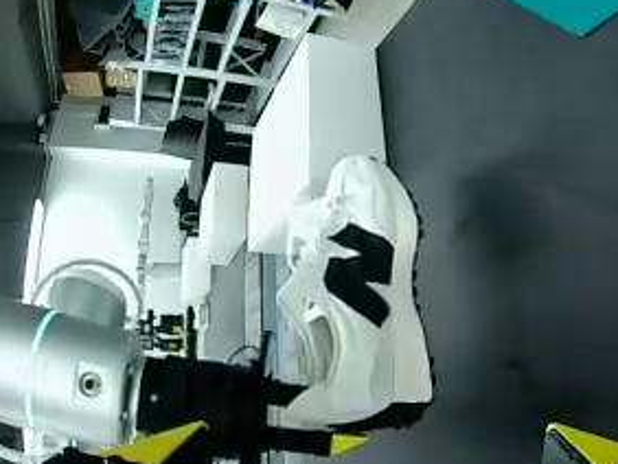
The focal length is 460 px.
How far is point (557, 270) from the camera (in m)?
0.432
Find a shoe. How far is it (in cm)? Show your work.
Pixel: (349, 307)
Edges: (278, 295), (412, 288)
Span in the image = √((412 − 278)² + (295 − 288)²) = 134 px
Actual span ≈ 12.4 cm
Depth = focal length × actual span ÷ span in the image = 460 × 12.4 ÷ 134 = 42.6 cm
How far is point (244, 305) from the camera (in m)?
1.666
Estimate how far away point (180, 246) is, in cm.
420.7
